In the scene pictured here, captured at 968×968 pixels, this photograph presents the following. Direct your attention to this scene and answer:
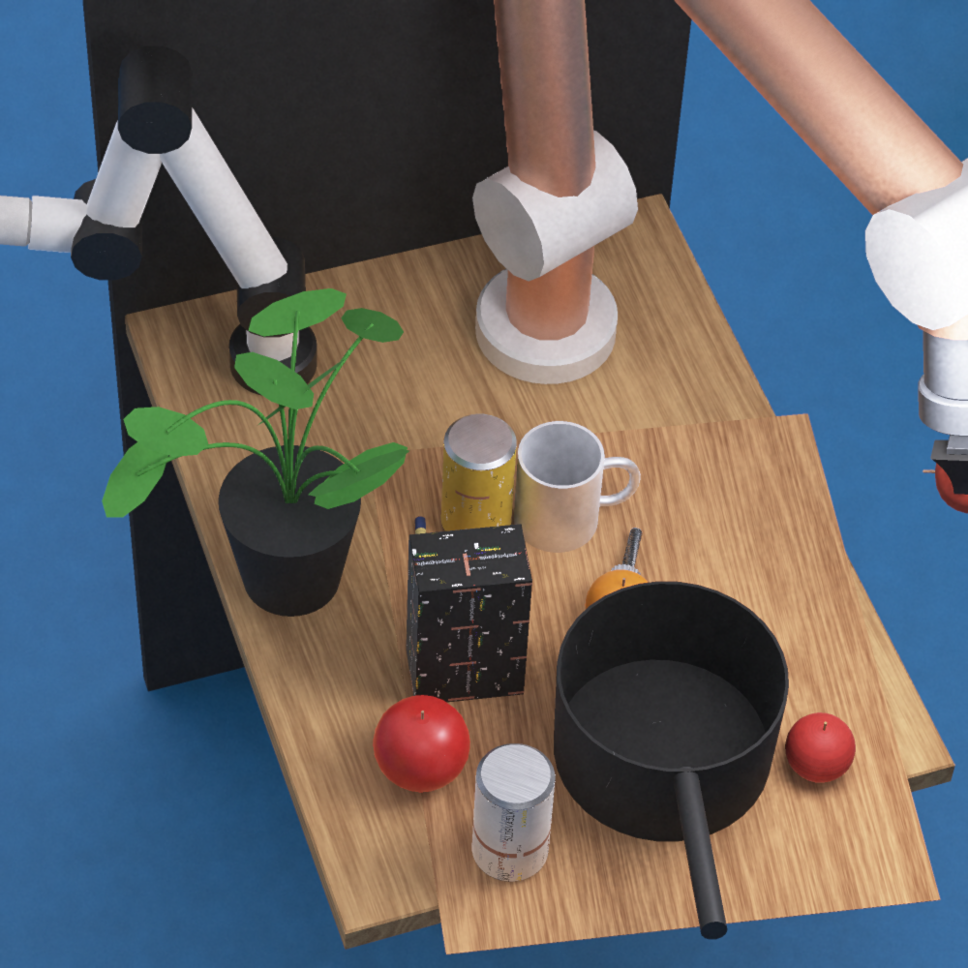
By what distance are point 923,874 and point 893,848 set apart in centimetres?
3.5

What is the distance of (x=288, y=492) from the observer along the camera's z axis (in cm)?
276.1

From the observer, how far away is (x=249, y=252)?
2.862 m

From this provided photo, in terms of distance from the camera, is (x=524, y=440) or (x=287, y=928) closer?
(x=524, y=440)

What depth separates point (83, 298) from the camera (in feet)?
12.902

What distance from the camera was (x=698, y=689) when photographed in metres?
2.797

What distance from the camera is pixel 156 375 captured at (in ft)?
9.883

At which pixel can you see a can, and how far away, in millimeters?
(478, 473), 2804 millimeters

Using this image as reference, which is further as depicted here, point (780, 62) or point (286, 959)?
point (286, 959)

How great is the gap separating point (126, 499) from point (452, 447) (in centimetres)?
35.4

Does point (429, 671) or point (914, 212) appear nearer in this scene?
point (914, 212)

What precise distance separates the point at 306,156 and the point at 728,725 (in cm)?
68.5

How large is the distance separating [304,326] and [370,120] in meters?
0.323

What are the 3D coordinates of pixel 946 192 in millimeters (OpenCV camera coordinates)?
(361, -228, 2430)

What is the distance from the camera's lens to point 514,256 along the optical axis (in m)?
2.910

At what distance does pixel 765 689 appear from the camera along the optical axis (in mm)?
2747

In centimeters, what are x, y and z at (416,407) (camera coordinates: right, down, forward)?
(-6.5, -7.4, 299.8)

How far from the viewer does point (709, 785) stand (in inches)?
103.72
